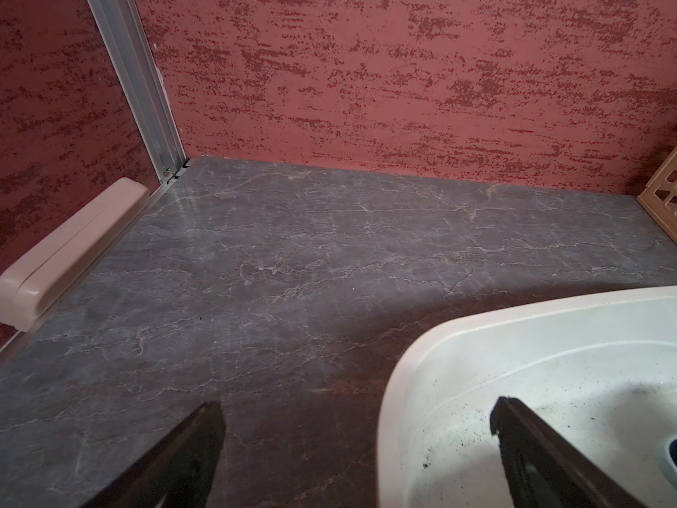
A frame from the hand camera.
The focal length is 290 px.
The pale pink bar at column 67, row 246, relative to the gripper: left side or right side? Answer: left
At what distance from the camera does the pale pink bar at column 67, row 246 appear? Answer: 9.8 inches
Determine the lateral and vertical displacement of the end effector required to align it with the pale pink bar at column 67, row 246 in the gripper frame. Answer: 10.1 inches left, 0.8 inches down
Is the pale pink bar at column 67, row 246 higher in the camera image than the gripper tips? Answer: yes
